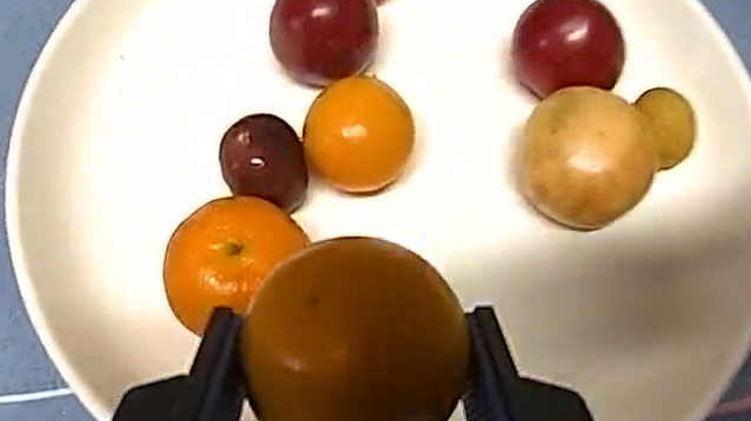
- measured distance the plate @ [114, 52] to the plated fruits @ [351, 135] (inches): 4
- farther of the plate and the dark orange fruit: plate
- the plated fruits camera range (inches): 9
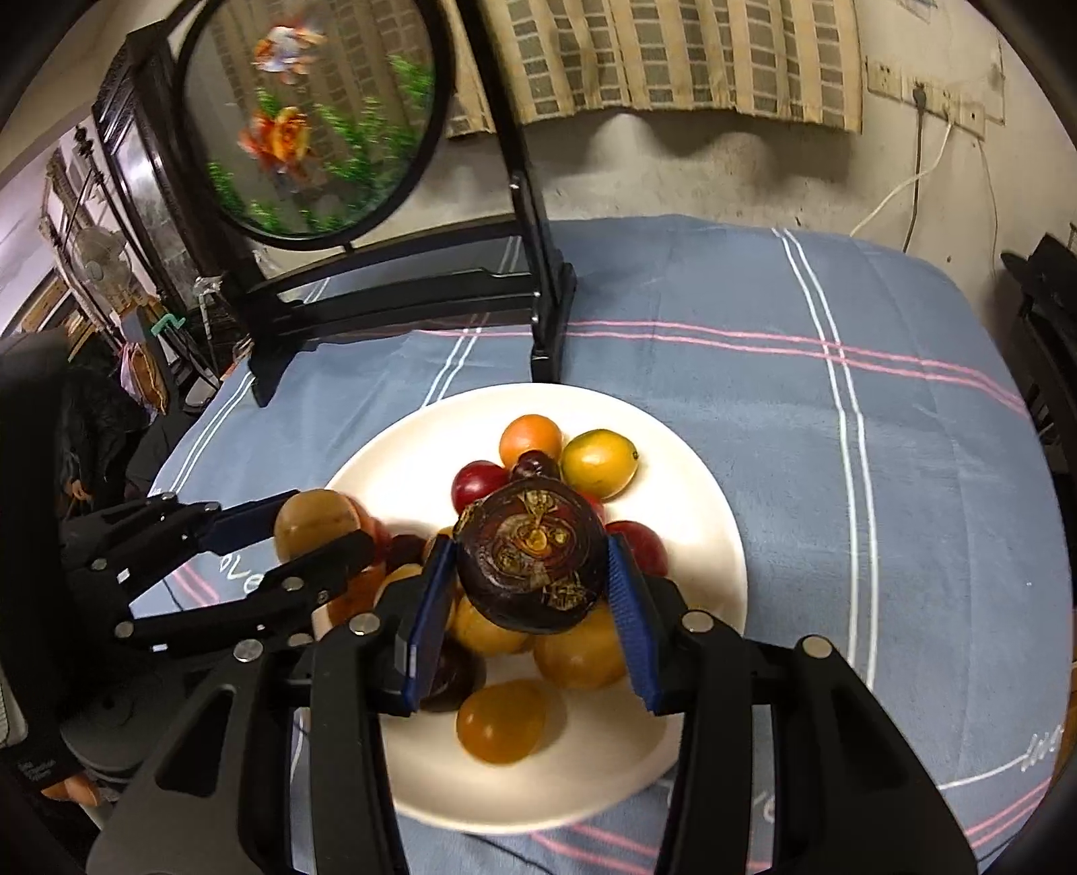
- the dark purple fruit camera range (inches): 4
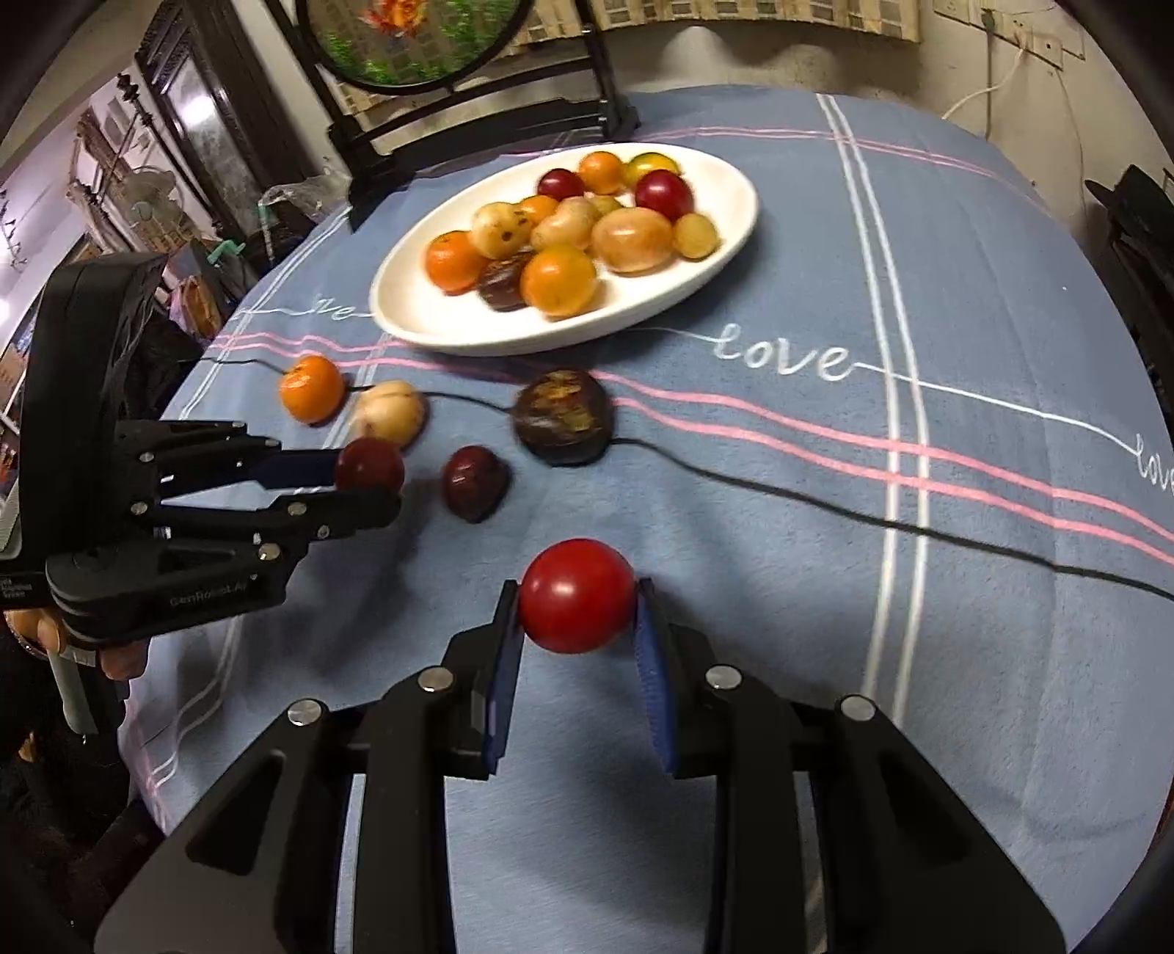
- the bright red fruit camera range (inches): 4
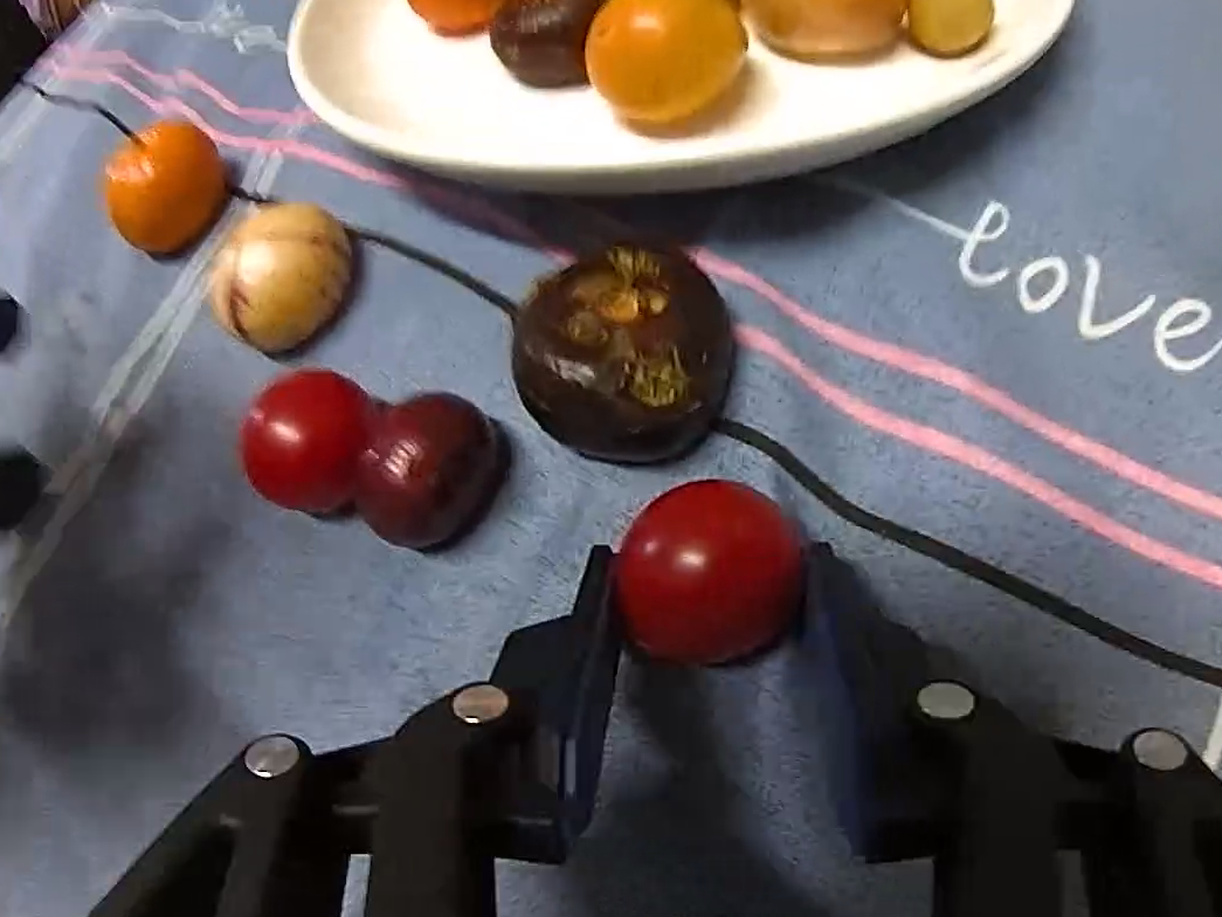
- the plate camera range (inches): 7
